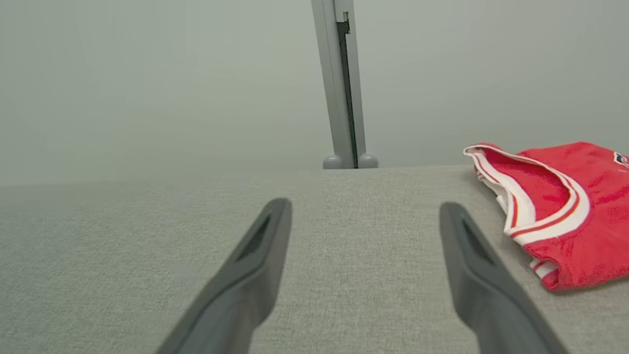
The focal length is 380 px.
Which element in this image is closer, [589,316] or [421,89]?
[589,316]

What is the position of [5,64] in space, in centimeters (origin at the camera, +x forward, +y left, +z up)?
(80.8, 60.1, 21.9)

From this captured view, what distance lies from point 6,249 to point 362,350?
0.370 meters

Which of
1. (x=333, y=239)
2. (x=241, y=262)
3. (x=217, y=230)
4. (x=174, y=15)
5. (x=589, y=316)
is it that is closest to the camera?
(x=241, y=262)

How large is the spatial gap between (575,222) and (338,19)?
495mm

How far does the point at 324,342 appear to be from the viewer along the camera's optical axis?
0.756 ft

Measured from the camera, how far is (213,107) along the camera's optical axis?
2.470 ft

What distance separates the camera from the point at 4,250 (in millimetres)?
393

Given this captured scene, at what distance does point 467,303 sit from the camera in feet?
0.257

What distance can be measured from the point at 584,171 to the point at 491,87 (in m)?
0.339

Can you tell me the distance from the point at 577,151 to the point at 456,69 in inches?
12.25

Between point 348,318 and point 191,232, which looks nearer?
point 348,318

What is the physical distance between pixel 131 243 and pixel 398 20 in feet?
1.616

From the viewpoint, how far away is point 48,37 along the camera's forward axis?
2.485 feet

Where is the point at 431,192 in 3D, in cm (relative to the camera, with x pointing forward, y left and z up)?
(36.9, -11.7, -1.6)

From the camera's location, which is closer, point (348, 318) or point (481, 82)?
point (348, 318)

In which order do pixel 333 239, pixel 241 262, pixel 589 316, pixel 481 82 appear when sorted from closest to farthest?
pixel 241 262 < pixel 589 316 < pixel 333 239 < pixel 481 82

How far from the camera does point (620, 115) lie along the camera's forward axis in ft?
1.907

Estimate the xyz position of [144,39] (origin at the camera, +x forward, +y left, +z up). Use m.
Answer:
(0.716, 0.297, 0.242)

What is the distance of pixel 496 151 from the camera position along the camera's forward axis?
0.364m

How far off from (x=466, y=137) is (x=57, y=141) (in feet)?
2.800

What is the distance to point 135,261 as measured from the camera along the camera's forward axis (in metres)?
0.335

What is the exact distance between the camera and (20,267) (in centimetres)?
35.9
